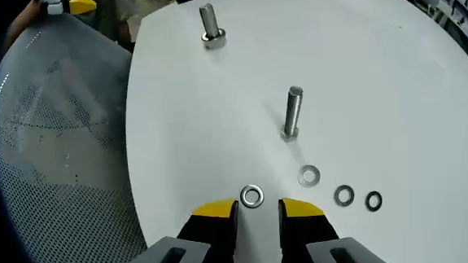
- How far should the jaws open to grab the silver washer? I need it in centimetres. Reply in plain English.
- Roughly 2.0 centimeters.
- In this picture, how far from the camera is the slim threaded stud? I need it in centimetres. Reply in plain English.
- Depth: 12.6 centimeters.
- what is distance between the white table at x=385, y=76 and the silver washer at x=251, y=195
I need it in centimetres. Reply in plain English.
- About 24.8 centimeters, straight-line.
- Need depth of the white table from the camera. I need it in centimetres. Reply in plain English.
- It's about 19.2 centimeters away.
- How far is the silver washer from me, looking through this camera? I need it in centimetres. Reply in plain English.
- 13.8 centimeters from the camera.
